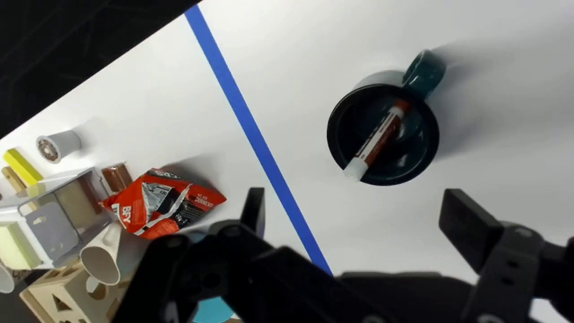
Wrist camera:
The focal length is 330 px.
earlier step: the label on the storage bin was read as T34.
Prompt: How far from the camera would you say the spot at (378, 140) is?
Response: 32.7 cm

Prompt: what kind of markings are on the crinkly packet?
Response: it has pale printed lettering on it.

Prompt: How much distance lies between the spot at (378, 140) and the spot at (387, 50), point to point?
Response: 11.4 cm

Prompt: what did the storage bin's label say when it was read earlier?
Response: the storage bin's label was read as T34.

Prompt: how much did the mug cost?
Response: can't tell from the photo

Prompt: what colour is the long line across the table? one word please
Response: blue

